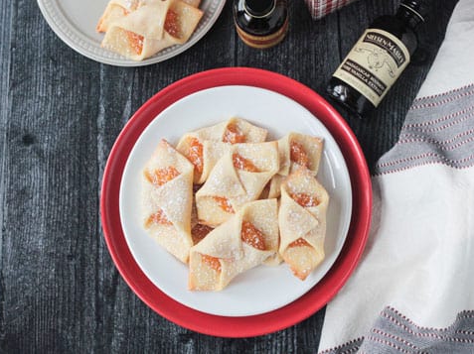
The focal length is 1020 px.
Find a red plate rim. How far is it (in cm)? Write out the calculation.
Location: (291, 307)
Edges: (108, 250), (365, 163)
Size in pixels = sqrt((365 - 108)^2 + (250 - 163)^2) = 271 px
Physical size ≈ 22.3 cm
Distance from the camera = focal length * physical size / size in pixels = 1020 * 22.3 / 271 = 83.9 cm
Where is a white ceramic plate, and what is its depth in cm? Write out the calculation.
Location: (258, 278)
Edges: (221, 313), (246, 87)
Size in pixels = sqrt((246 - 221)^2 + (313 - 87)^2) = 227 px
Physical size ≈ 18.5 cm
Distance from the camera = focal length * physical size / size in pixels = 1020 * 18.5 / 227 = 83.1 cm
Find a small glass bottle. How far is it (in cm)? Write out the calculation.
Location: (377, 59)
Edges: (343, 105), (418, 2)
Size in pixels = sqrt((418 - 343)^2 + (105 - 2)^2) = 127 px
Physical size ≈ 10.4 cm
Distance from the camera = focal length * physical size / size in pixels = 1020 * 10.4 / 127 = 83.5 cm
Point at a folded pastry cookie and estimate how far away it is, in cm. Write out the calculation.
Location: (168, 199)
Edges: (163, 140), (176, 257)
Size in pixels = sqrt((176 - 163)^2 + (257 - 140)^2) = 118 px
Physical size ≈ 9.5 cm
Distance from the camera = focal length * physical size / size in pixels = 1020 * 9.5 / 118 = 82.1 cm
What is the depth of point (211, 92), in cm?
83.7
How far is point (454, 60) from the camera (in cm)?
83.1
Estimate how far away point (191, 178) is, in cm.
81.4
